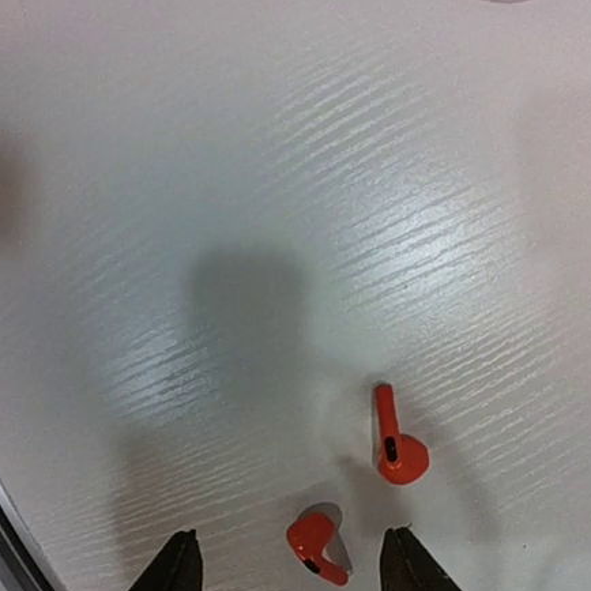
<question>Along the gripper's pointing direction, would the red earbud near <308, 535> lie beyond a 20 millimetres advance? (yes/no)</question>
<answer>yes</answer>
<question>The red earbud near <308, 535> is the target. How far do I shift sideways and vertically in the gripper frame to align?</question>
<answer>7 millimetres to the right, then 38 millimetres down</answer>
